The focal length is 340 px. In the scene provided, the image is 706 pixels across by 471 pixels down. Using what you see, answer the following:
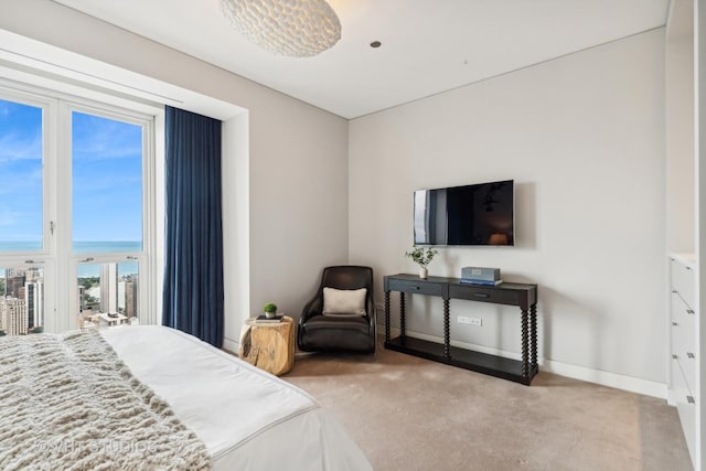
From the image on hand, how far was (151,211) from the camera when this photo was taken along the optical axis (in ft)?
11.5

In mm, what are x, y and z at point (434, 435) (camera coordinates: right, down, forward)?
(489, 1205, 2062)

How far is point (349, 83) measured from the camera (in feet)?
11.1

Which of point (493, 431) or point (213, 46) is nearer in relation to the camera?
point (493, 431)

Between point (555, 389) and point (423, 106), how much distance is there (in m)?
2.96

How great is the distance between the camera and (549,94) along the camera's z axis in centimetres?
297

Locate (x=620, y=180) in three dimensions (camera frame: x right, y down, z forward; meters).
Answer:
(2.09, -0.43, 2.66)

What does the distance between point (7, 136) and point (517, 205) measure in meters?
4.32

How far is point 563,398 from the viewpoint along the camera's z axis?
250 cm

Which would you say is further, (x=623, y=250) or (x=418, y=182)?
(x=418, y=182)

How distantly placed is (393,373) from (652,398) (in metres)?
1.90

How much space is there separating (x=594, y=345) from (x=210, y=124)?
411 centimetres

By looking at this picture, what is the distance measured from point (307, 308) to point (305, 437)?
2.55 metres

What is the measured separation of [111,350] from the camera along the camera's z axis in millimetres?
1608

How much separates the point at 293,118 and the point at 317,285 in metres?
1.91

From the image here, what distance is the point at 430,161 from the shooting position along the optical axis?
3.73 metres

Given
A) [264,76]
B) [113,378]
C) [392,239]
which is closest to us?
[113,378]

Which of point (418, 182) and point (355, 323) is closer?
point (355, 323)

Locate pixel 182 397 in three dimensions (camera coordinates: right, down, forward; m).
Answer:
(-0.57, 0.55, 1.15)

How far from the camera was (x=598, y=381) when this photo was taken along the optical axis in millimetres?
2752

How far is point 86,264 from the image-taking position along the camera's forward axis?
3.10 m

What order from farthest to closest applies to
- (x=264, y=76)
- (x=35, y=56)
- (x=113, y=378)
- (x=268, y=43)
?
1. (x=264, y=76)
2. (x=35, y=56)
3. (x=268, y=43)
4. (x=113, y=378)

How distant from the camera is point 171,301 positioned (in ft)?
10.8
